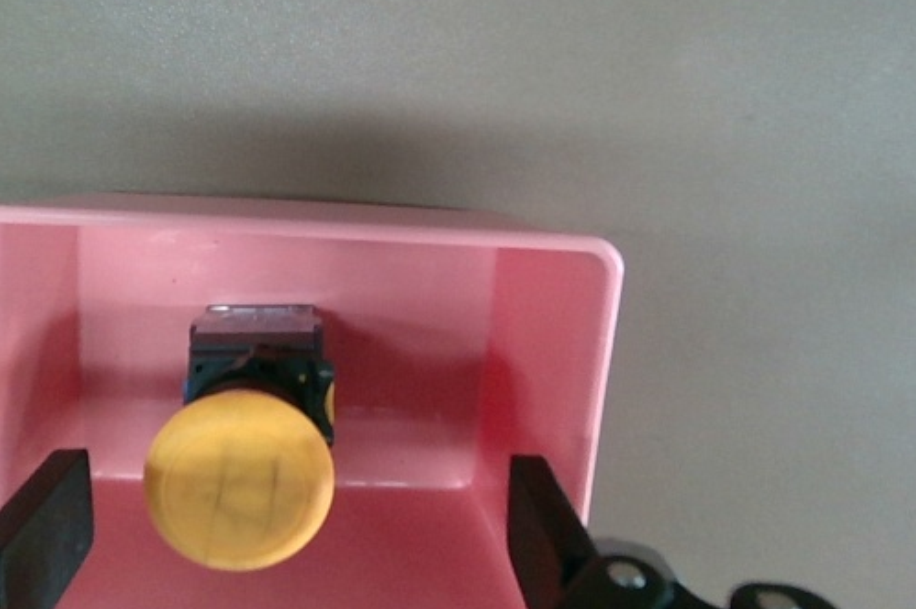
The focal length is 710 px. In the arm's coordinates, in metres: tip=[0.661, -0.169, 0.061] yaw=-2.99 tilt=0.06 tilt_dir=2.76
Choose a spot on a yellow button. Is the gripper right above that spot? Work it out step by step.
Yellow button: pixel (239, 477)
Where the gripper would land: (306, 472)
Error right in the picture ≈ -0.014 m
Error up in the picture ≈ 0.009 m
Picture right, in the arm's axes = (cos(yaw), sin(yaw)) = (cos(-2.99), sin(-2.99)) = (-0.989, -0.151)
Picture up, in the arm's axes = (-sin(yaw), cos(yaw)) = (0.151, -0.989)
Move = error right × picture right + error up × picture up = -0.014 × (-0.989, -0.151) + 0.009 × (0.151, -0.989) = (0.015, -0.007) m
Goal = tip + move = (0.661, -0.169) + (0.015, -0.007) = (0.676, -0.176) m
Length of the move = √(0.015² + (-0.007)²) = 0.017 m
Lined up (within 0.02 m)? 0.017 < 0.02, so yes
